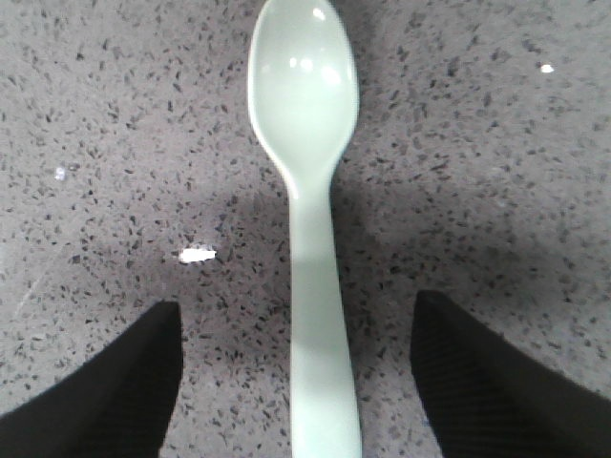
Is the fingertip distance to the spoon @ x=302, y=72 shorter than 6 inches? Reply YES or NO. YES
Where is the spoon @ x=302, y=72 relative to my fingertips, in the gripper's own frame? right by 0.1 inches, up by 2.3 inches, forward by 1.7 inches
